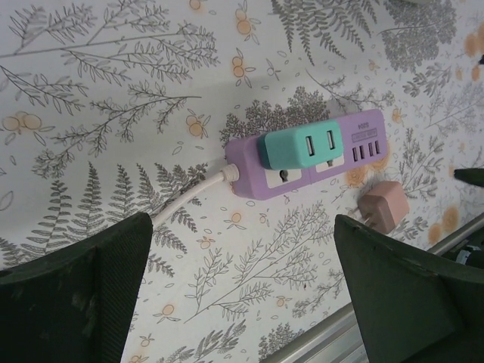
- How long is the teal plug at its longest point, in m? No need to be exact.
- 0.06 meters
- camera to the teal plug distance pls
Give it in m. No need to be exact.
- 0.18 meters
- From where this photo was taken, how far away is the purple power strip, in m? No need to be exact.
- 0.27 meters
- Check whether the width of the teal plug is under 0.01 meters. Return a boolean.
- false
